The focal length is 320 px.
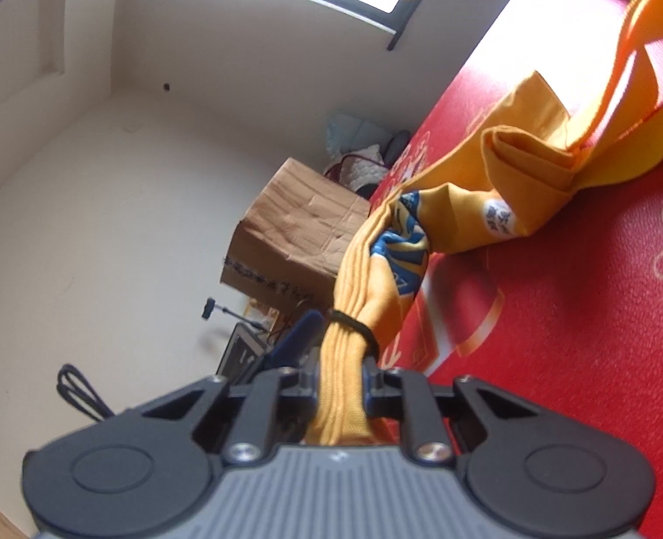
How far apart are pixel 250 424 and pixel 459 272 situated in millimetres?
216

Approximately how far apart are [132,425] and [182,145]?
180.5cm

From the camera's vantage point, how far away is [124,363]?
93.9cm

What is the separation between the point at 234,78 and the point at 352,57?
0.684 metres

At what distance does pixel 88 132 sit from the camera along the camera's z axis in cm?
134.3

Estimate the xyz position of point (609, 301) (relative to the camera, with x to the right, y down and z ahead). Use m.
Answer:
(0.115, 0.012, 0.097)

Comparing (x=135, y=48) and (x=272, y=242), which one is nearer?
(x=272, y=242)

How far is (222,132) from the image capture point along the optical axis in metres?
1.678

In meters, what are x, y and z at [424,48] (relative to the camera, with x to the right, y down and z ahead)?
(0.406, -0.986, 1.146)

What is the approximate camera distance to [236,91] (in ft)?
5.175

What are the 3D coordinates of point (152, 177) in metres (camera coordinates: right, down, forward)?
(-0.881, -0.457, 1.370)

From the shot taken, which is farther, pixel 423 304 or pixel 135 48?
pixel 135 48

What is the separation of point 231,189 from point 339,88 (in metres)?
0.733

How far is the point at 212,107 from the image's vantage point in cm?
168.6

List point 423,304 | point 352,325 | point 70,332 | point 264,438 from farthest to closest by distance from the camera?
point 70,332, point 423,304, point 352,325, point 264,438

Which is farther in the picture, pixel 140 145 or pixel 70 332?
pixel 140 145

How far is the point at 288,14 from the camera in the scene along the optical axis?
1.189 metres

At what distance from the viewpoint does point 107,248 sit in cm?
111.7

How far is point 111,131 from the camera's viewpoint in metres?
1.404

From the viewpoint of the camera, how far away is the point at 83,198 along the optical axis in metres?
1.169

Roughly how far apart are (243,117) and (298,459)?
76.93 inches

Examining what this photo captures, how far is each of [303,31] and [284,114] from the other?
49.3 cm

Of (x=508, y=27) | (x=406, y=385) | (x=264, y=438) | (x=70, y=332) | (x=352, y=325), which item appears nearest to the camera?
(x=264, y=438)
